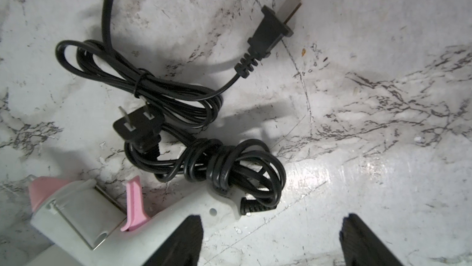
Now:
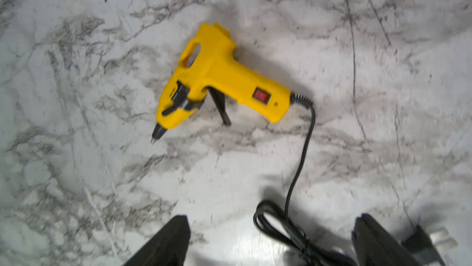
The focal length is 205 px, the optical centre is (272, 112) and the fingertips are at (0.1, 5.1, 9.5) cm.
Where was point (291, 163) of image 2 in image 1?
out of view
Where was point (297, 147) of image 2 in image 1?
out of view
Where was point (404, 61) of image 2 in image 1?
out of view
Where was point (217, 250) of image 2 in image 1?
[76, 135]
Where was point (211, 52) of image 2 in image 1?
out of view
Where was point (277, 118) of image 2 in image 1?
out of view
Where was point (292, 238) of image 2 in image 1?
[124, 76]
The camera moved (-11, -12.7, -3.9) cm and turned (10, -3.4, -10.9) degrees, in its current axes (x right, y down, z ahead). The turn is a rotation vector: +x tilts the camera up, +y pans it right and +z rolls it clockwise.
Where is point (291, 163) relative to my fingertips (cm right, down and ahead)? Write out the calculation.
In image 1: out of view, so can't triangulate
Estimated depth ≈ 20.5 cm
Right of the camera ≈ 2.0 cm
Down from the camera ≈ 4.7 cm
Offset = (right, down, depth) - fingertips = (2.0, 4.7, 20.5) - (0.1, 5.1, 9.5) = (1.9, -0.4, 11.0) cm
Would closing now pinch that exact spot? no
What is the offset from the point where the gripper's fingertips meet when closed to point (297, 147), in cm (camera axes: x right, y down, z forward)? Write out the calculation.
In image 1: out of view, so can't triangulate
Estimated depth ≈ 20.2 cm
Right of the camera ≈ 2.5 cm
Down from the camera ≈ 3.2 cm
Offset = (right, down, depth) - fingertips = (2.5, 3.2, 20.2) - (0.1, 5.1, 9.5) = (2.4, -1.9, 10.7) cm
Would closing now pinch that exact spot? no
